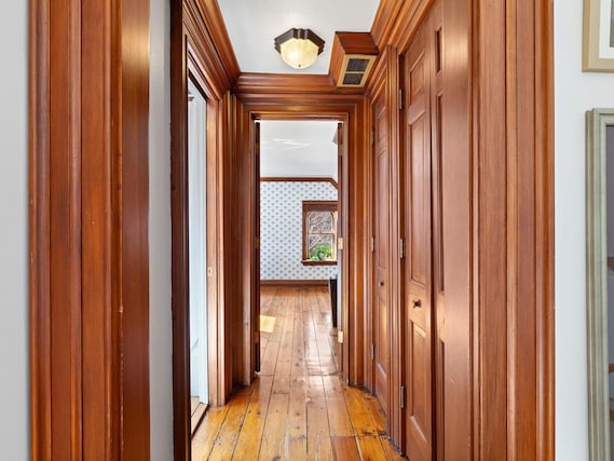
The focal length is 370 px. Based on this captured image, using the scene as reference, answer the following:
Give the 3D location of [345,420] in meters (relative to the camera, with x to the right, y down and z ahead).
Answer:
(0.26, 1.27, 2.48)

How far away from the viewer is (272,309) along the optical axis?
6.24 m

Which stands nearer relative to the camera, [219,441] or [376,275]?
[219,441]

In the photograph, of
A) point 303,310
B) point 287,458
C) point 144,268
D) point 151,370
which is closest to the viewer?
point 144,268

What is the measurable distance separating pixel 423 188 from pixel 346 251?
1.39m

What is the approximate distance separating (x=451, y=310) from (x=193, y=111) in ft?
7.80

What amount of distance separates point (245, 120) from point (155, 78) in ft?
5.87

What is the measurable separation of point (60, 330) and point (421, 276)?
149 centimetres

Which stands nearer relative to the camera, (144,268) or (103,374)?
(103,374)

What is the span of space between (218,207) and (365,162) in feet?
3.95

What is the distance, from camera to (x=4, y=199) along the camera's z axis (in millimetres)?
652

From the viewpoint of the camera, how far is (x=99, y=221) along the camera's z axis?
745mm

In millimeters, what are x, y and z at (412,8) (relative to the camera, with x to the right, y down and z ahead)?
(499, -1050, 1756)

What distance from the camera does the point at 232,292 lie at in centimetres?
288

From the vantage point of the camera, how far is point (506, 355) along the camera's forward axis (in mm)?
833

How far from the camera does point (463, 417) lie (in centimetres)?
93

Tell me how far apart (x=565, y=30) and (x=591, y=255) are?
1.64 feet

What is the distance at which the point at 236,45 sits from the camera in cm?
244

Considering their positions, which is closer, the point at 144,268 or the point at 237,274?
the point at 144,268

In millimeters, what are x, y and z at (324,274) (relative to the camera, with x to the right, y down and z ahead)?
(411, 1056, 8856)

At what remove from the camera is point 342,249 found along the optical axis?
312 cm

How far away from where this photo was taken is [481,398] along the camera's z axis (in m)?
0.85

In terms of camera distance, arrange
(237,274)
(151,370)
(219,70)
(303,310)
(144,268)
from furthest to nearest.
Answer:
(303,310), (237,274), (219,70), (151,370), (144,268)
